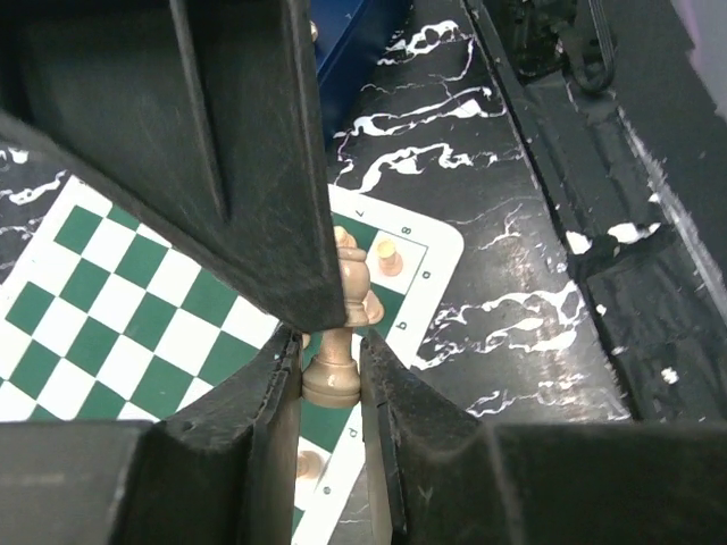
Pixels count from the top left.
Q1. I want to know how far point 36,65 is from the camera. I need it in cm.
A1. 9.3

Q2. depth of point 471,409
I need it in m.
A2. 0.297

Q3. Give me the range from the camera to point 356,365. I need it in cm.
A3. 13.2

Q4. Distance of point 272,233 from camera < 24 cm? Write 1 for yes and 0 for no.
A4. 1

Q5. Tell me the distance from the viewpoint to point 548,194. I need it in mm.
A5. 334

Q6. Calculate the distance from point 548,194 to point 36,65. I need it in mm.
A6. 305

